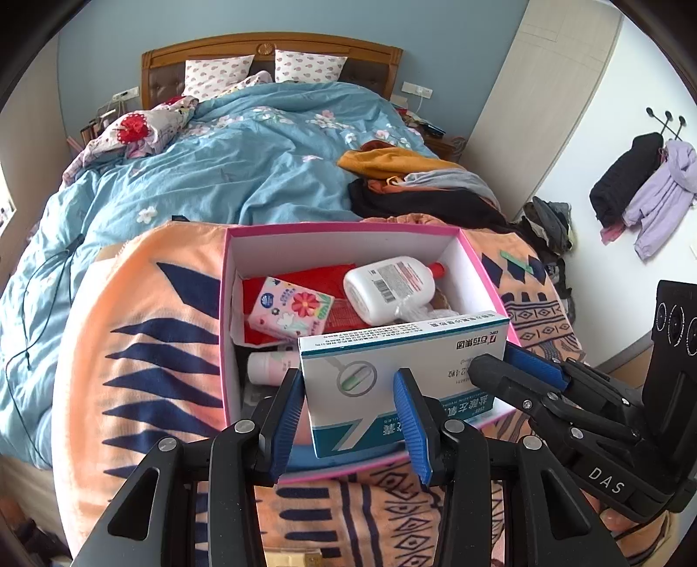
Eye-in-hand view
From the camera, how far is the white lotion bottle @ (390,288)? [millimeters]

296 mm

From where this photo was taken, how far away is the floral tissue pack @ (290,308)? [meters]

0.262 m

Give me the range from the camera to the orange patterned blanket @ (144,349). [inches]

10.2 in

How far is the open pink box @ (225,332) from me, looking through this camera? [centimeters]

21.6 cm

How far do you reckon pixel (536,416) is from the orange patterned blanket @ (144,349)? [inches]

15.0 in

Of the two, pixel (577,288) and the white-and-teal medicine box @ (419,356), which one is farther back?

Pixel (577,288)

